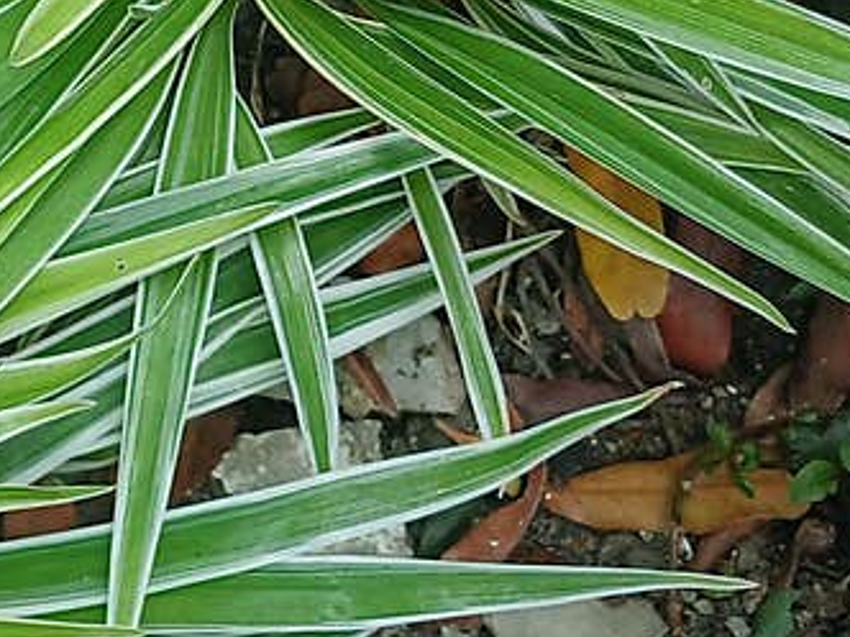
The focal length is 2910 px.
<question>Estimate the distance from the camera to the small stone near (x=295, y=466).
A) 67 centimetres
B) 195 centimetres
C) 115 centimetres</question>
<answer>A</answer>
